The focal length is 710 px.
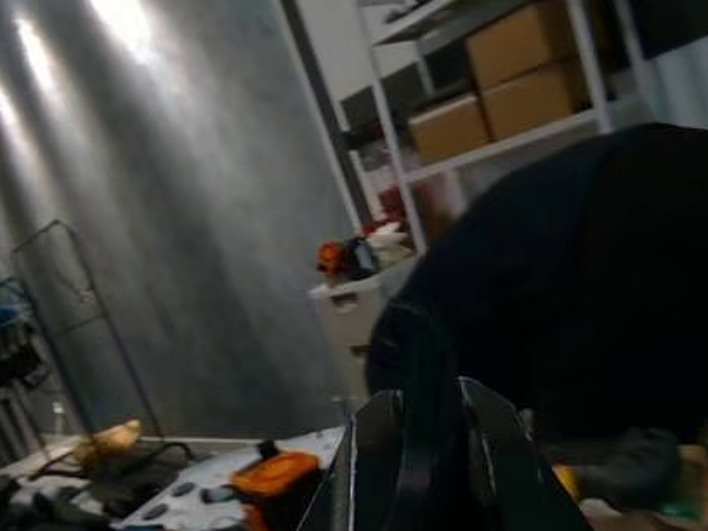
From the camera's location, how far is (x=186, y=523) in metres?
0.76

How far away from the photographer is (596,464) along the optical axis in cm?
57.2

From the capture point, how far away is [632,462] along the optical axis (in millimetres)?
548

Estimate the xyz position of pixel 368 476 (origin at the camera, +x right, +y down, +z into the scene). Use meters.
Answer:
(0.002, 0.023, 0.075)

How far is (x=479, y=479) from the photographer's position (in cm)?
7.3

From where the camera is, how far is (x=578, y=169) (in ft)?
2.62

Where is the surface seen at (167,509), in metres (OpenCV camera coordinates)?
(-0.221, 0.289, 0.819)

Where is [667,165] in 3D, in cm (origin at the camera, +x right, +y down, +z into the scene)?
(34.9, -11.1, 77.7)

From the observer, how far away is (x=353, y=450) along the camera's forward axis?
7.8 cm

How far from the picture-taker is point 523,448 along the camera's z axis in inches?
3.04

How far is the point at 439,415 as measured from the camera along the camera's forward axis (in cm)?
8.0

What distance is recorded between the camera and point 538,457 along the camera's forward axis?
0.250 feet
